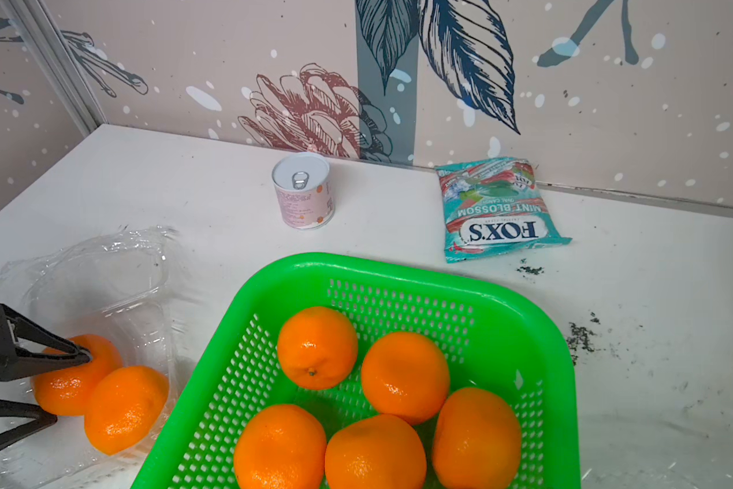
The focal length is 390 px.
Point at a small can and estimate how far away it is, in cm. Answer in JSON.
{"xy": [301, 184], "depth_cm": 48.1}
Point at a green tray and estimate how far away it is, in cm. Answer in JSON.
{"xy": [501, 343], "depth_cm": 32.4}
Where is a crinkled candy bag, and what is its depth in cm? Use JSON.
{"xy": [498, 215], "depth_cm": 45.9}
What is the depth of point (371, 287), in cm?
34.8
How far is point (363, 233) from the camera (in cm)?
50.6
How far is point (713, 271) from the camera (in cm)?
42.2
